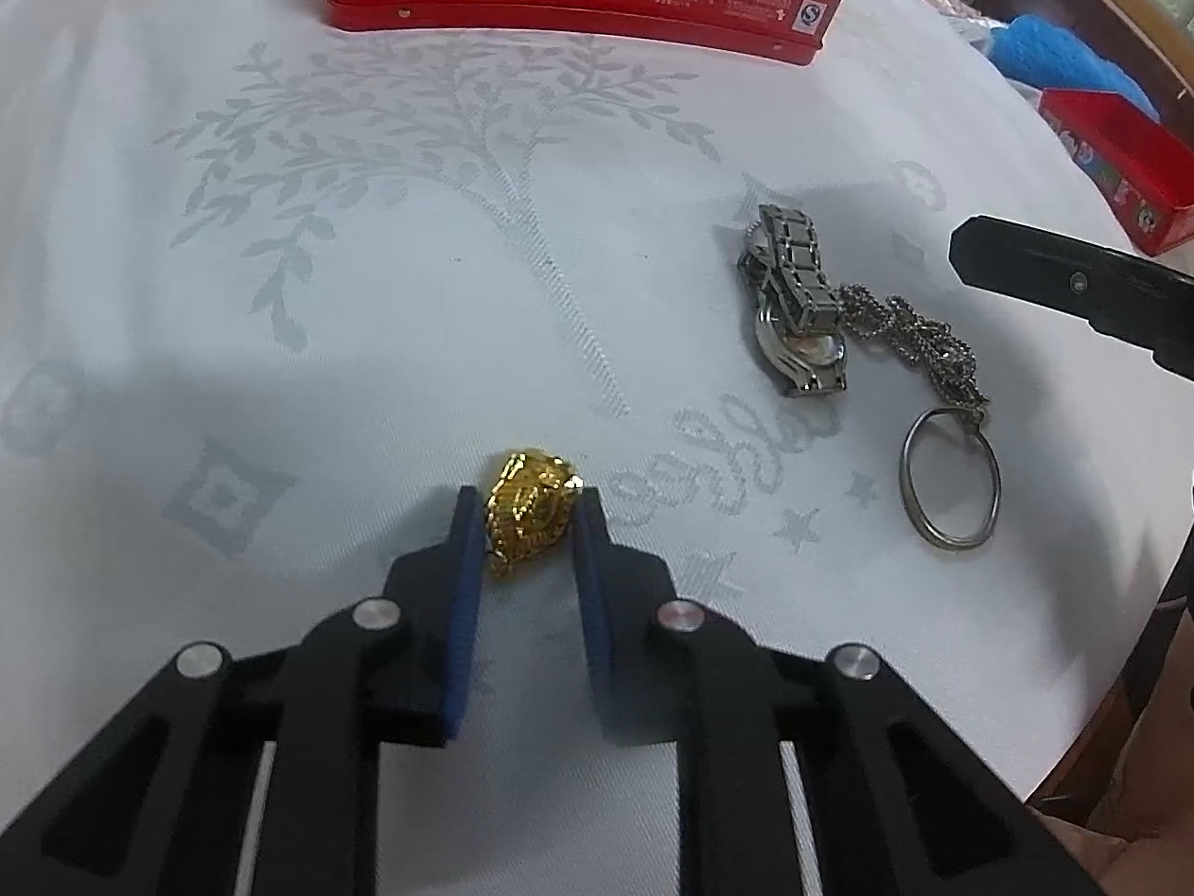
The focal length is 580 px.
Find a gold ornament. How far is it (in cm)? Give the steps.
Pixel: (533, 495)
Endpoints: (501, 578), (550, 455)
Size in pixels = sqrt((550 - 501)**2 + (578 - 455)**2) = 132 px
True size ~ 2.9 cm
Depth = focal length * true size / size in pixels = 580 * 2.9 / 132 = 12.7 cm
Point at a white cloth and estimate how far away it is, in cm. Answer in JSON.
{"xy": [249, 281], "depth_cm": 14.5}
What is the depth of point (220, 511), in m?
0.116
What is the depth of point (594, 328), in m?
0.151
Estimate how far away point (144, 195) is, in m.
0.156
